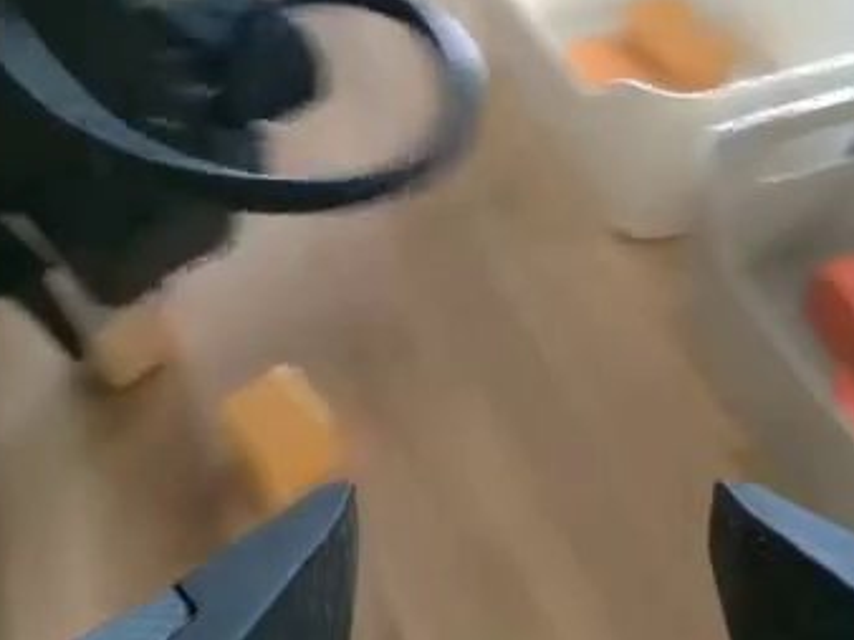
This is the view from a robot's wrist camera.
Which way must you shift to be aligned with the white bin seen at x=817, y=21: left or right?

Right

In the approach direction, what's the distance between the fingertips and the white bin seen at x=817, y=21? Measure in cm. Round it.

About 34 cm

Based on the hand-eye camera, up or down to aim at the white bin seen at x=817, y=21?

Up

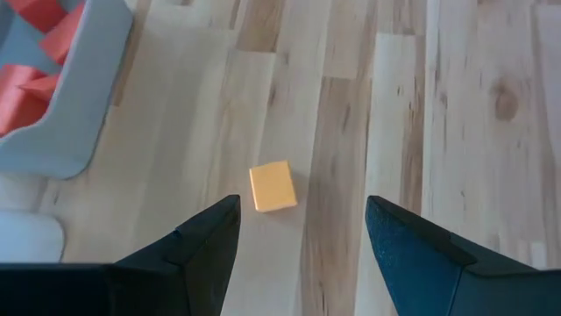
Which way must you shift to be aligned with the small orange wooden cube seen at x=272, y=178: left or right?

Left

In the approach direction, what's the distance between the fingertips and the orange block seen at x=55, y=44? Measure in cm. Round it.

About 18 cm

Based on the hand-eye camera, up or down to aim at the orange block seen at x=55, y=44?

Up

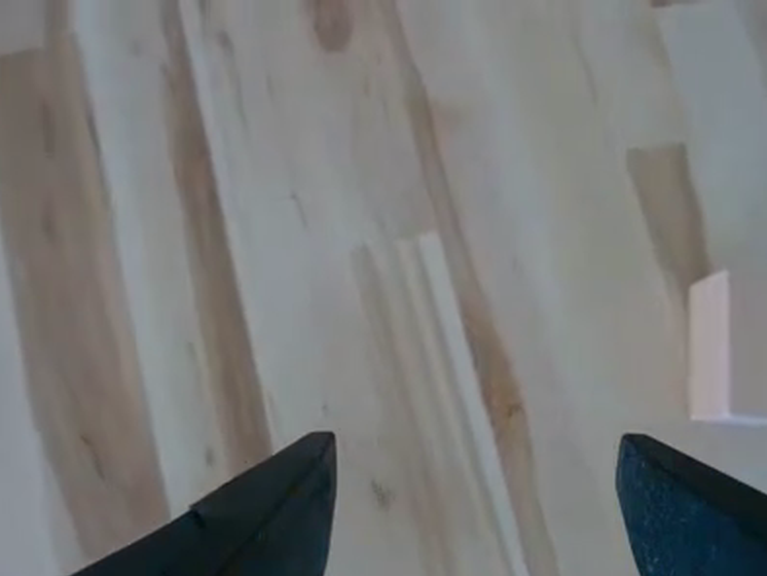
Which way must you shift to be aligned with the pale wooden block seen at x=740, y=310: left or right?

Right

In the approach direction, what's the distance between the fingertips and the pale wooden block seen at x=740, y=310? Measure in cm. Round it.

About 14 cm

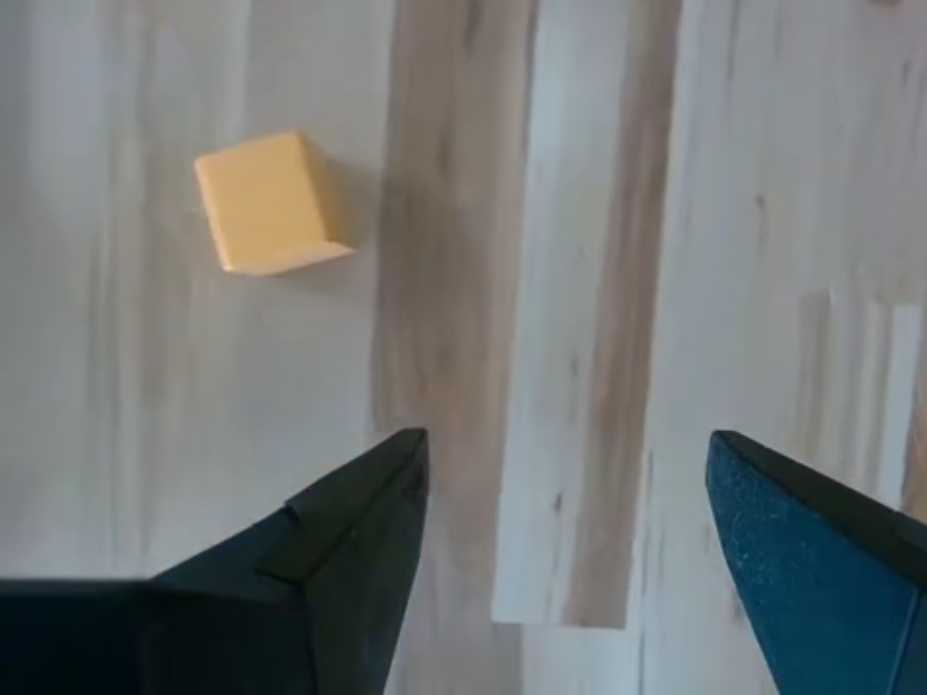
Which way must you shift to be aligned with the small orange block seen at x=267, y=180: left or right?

Left

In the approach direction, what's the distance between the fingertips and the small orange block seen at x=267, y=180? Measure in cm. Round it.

About 7 cm

